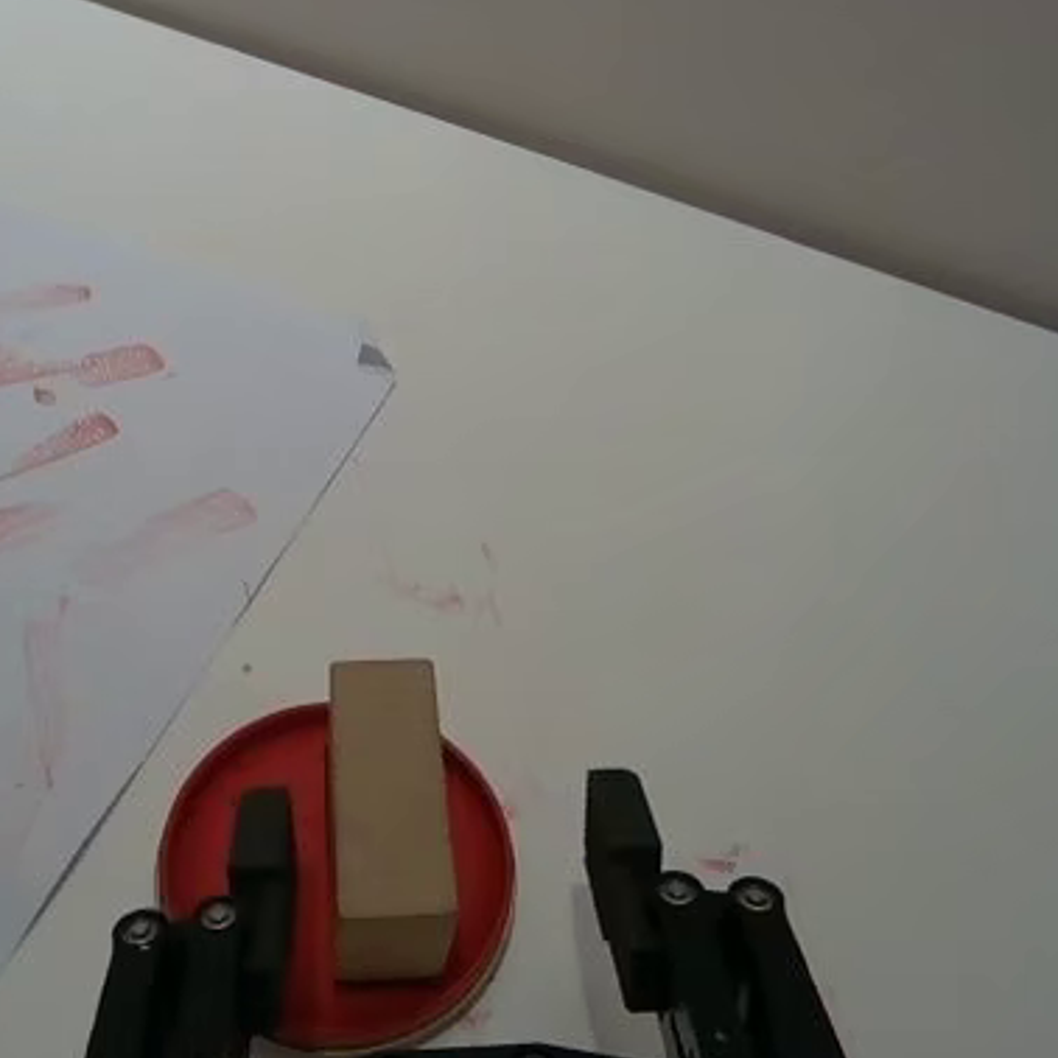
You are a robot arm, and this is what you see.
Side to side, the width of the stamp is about 18 millimetres.
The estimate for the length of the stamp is 53 millimetres.
